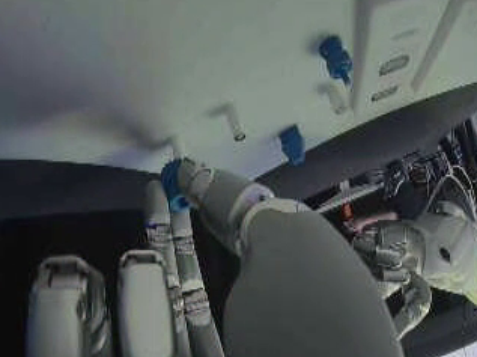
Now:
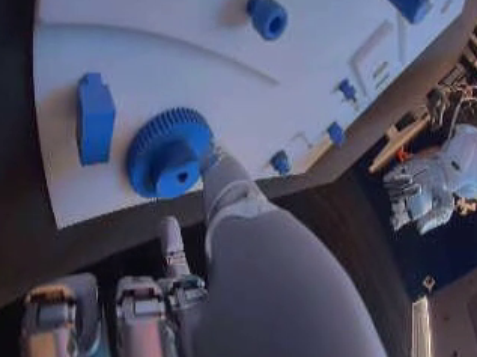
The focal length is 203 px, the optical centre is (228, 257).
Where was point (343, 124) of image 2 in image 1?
[308, 137]
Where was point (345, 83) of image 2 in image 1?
[336, 44]
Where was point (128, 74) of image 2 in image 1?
out of view
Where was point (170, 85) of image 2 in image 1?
out of view
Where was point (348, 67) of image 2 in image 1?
[353, 7]
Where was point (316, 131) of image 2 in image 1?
[261, 125]
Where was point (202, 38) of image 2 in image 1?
out of view
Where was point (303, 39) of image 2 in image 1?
out of view
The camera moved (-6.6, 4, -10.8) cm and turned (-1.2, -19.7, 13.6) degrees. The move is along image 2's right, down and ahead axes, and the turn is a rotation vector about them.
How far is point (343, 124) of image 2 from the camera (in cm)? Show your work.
In image 1: (308, 137)
Lens distortion: too large to triangulate
Depth ~ 26.4 cm
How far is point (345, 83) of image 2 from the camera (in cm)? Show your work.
In image 1: (336, 44)
Lens distortion: too large to triangulate
Depth ~ 16.1 cm
